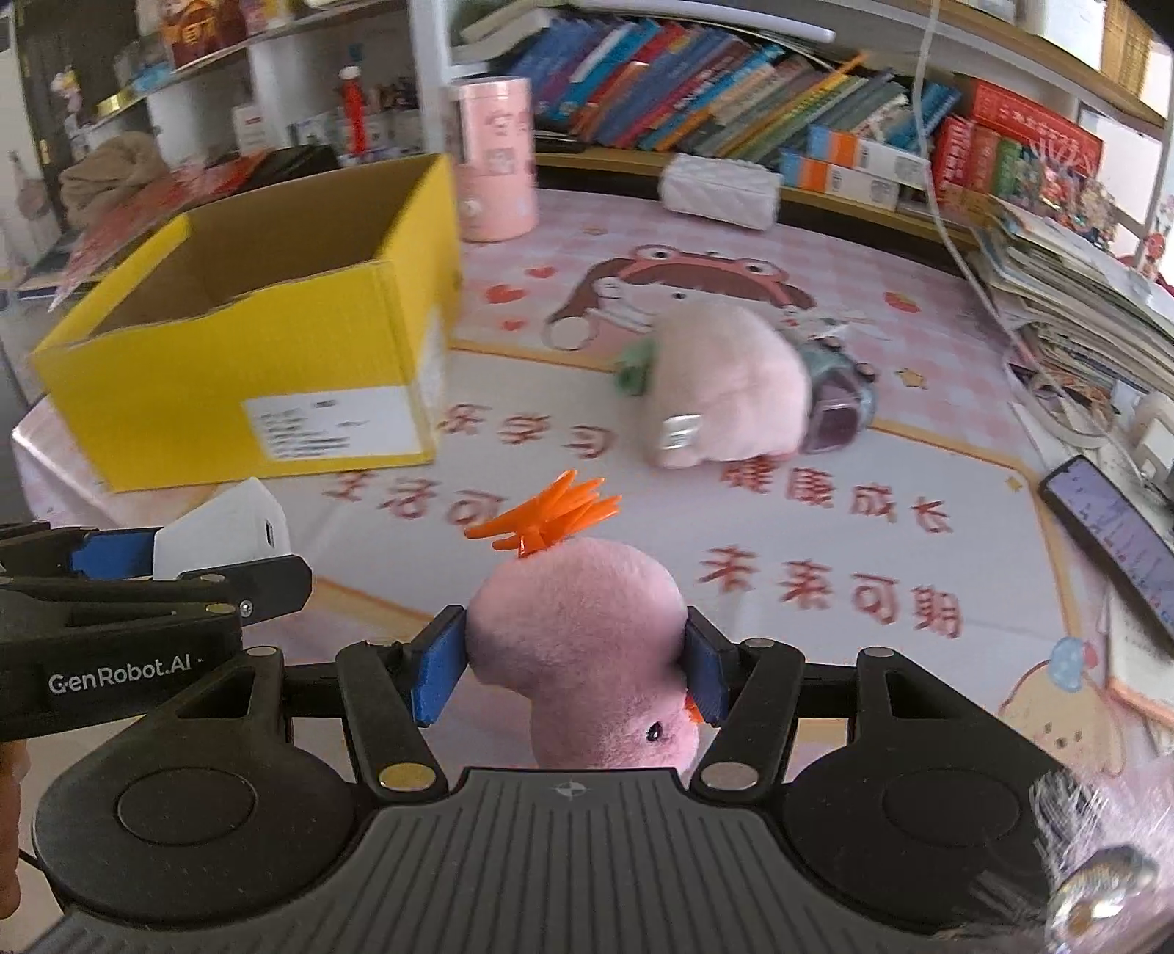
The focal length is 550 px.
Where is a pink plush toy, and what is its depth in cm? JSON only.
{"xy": [588, 646], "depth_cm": 11.5}
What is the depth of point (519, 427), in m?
0.30
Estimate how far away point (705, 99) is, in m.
0.53
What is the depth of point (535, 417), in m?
0.31
